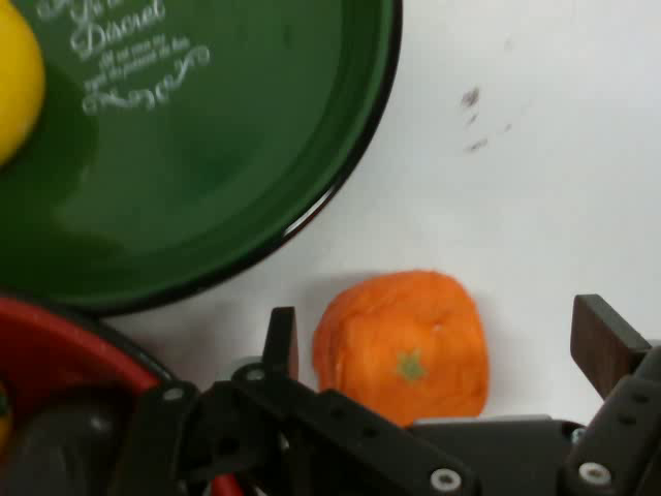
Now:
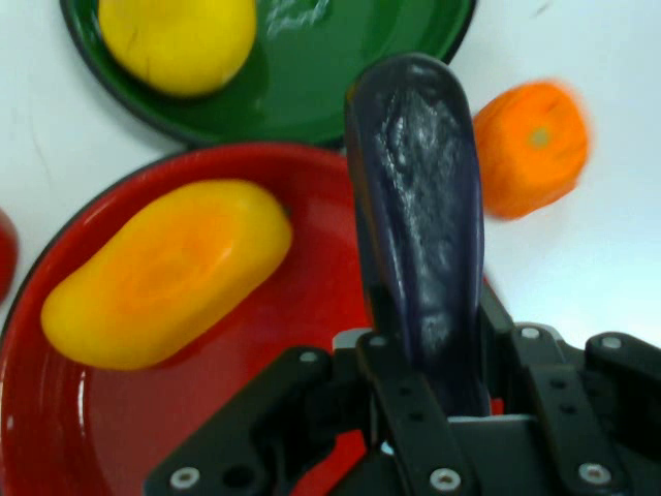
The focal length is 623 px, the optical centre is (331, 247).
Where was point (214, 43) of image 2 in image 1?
out of view
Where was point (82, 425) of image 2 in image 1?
out of view
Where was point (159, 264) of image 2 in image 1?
out of view
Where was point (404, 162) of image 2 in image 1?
out of view
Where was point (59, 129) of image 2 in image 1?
out of view
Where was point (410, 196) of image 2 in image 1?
out of view
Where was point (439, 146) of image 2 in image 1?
out of view
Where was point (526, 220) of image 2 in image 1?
hidden
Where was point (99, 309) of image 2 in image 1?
out of view
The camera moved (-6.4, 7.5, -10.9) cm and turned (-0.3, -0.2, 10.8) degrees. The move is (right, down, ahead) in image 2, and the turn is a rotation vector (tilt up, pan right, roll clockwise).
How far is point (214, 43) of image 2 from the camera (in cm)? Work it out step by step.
In image 1: out of view, so can't triangulate
Estimated depth ≈ 28.1 cm
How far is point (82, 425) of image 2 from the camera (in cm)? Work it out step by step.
In image 1: out of view, so can't triangulate
Estimated depth ≈ 30.0 cm
